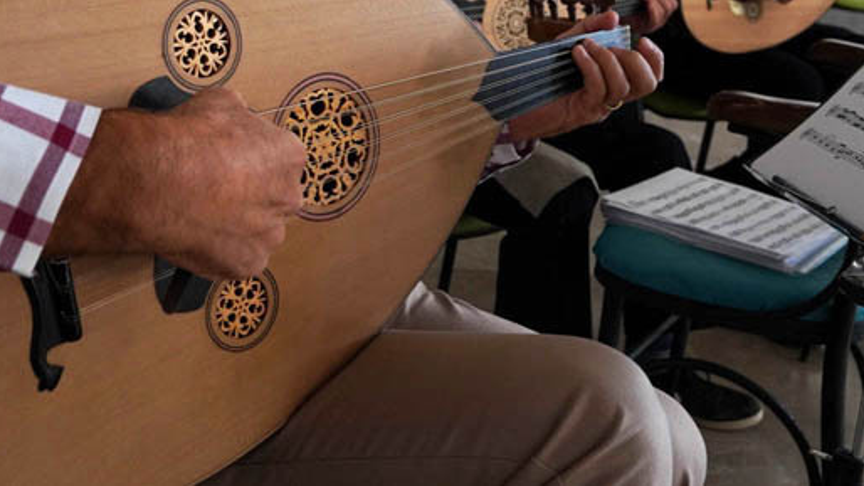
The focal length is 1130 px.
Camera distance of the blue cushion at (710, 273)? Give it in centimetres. 143.1 cm
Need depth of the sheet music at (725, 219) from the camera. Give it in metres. 1.537 m
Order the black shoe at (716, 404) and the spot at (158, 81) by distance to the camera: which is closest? the spot at (158, 81)
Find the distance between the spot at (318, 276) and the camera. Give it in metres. 1.138 m
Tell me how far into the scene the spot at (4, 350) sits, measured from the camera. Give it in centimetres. 91.9 cm
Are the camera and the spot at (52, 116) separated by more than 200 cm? no
